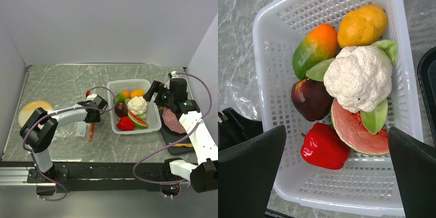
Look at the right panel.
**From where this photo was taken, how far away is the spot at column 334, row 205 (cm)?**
Maybe 26.8 cm.

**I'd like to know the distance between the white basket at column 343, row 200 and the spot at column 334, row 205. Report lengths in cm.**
Around 1.5 cm, point to point.

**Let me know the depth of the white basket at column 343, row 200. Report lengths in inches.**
Approximately 10.6 in.

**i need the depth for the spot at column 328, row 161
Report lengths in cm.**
About 31.9 cm.

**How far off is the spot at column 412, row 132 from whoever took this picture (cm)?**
The depth is 21.2 cm.

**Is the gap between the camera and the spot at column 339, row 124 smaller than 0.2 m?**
no

